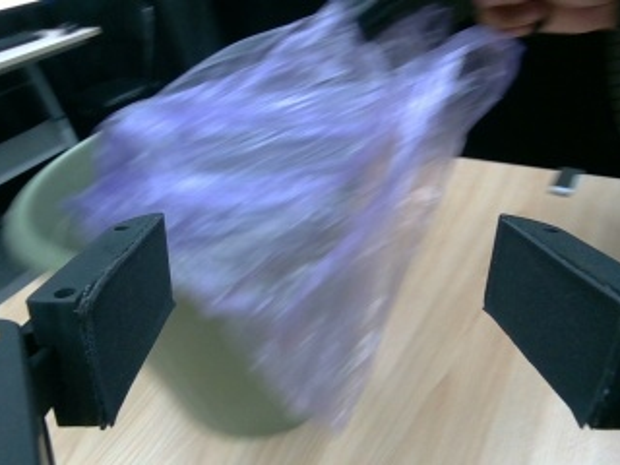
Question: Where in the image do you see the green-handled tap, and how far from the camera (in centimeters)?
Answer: I can't see the green-handled tap here.

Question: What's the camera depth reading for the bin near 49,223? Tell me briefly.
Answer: It's roughly 25.8 cm from the lens.

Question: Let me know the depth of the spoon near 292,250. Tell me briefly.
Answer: I can't see the spoon here.

